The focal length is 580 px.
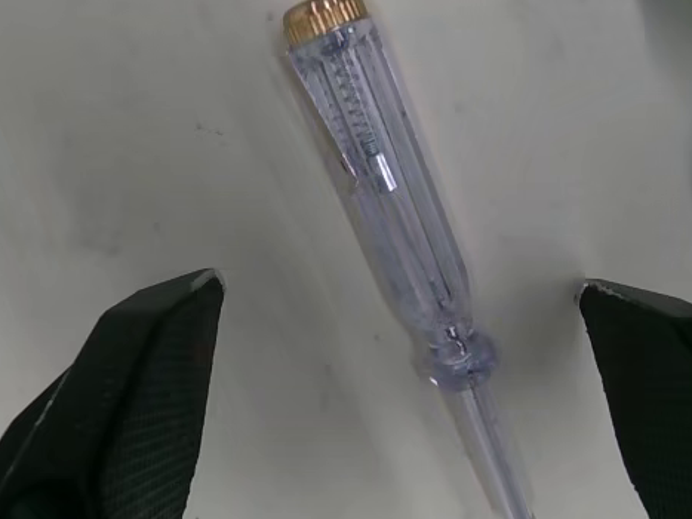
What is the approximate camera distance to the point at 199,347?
0.298 ft

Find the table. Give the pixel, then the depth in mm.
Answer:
(108, 113), 92 mm

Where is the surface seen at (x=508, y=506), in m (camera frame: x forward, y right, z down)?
(0.115, 0.032, 0.049)

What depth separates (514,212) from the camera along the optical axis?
0.312 ft

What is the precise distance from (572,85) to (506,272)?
32mm

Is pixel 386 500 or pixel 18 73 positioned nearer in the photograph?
pixel 18 73

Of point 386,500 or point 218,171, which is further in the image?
point 386,500

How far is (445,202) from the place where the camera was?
9.5 cm

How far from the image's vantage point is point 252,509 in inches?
4.60

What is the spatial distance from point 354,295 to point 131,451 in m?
0.048

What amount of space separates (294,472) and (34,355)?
53mm

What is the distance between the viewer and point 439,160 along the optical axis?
0.305 feet

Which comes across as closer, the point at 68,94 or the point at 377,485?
the point at 68,94

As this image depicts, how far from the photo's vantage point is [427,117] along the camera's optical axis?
3.57 inches

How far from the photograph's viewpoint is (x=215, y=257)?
10.0 centimetres

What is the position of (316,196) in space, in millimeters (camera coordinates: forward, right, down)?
(96, -5, -10)

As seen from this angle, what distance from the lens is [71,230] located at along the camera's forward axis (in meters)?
0.099

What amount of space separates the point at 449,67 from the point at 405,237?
2.8 cm
